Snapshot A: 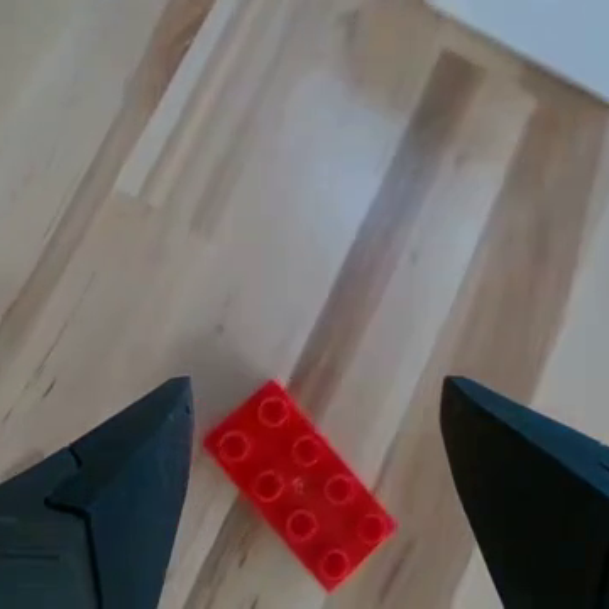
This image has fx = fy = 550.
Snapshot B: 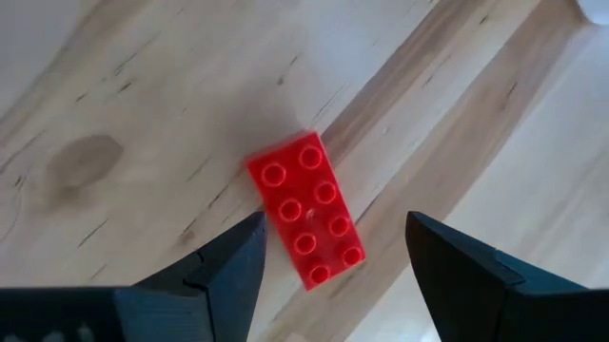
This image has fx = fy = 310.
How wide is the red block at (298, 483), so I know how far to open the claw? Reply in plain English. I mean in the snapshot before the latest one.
Roughly 3.1 centimeters.
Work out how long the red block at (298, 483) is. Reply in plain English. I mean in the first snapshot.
6.3 centimeters.
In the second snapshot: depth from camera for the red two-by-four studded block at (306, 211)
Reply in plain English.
12.9 centimeters.
